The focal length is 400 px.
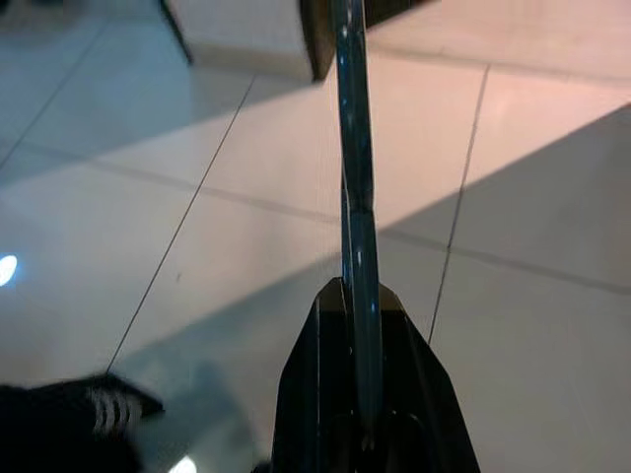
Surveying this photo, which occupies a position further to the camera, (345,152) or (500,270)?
(500,270)

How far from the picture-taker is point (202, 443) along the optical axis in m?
0.742

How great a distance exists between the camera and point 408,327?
80 mm

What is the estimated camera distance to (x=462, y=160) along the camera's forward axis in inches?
33.25

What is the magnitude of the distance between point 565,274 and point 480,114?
379 millimetres

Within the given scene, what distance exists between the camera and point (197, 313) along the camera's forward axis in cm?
80.0

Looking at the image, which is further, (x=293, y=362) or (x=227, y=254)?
(x=227, y=254)

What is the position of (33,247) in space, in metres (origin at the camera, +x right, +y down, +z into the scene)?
(-0.624, 0.037, 0.891)

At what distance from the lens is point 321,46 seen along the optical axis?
3.005ft

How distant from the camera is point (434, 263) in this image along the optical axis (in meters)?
0.773

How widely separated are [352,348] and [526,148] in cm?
90.5

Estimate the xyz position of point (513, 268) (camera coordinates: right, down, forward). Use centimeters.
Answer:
(38.7, 7.2, 77.0)

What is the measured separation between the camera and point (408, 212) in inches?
32.05

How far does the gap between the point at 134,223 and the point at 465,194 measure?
2.345 ft

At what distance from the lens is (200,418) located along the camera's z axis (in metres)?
0.754

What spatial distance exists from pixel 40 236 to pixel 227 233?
17.03 inches

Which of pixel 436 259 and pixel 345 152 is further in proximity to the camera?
pixel 436 259
